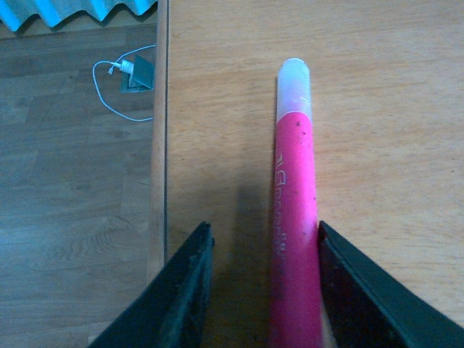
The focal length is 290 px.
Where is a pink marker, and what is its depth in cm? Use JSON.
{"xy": [294, 217], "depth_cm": 9.9}
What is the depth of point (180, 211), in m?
0.118
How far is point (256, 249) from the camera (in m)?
0.109
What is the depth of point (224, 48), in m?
0.172
